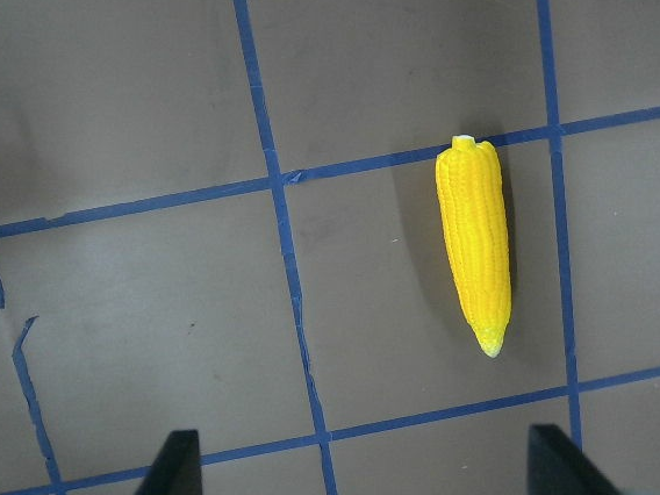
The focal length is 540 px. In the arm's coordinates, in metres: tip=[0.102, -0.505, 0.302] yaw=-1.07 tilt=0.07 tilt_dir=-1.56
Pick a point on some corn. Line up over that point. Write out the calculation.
Corn: at (466, 169)
Spot straight below the gripper: (314, 263)
Offset right in the image ≈ 0.117 m
Offset up in the image ≈ 0.078 m
Image right, in the arm's axes = (cos(yaw), sin(yaw)) = (cos(-1.07), sin(-1.07)) = (0.480, -0.877)
Image up, in the arm's axes = (-sin(yaw), cos(yaw)) = (0.877, 0.480)
Move = offset right × image right + offset up × image up = 0.117 × (0.480, -0.877) + 0.078 × (0.877, 0.480) = (0.125, -0.065) m
New position = tip + move = (0.102, -0.505) + (0.125, -0.065) = (0.227, -0.570) m
Distance to move = √(0.125² + (-0.065)²) = 0.141 m
Lined up already (within 0.02 m)? 0.141 ≥ 0.02, so no
